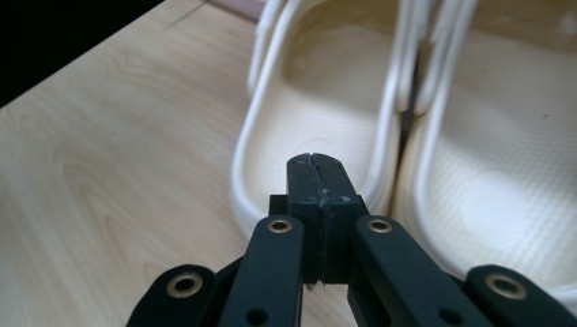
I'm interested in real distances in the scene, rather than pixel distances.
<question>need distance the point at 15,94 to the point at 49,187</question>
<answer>8.0 inches.</answer>
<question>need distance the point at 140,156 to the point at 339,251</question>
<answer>9.2 inches.</answer>
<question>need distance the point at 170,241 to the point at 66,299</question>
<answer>3.0 inches.</answer>
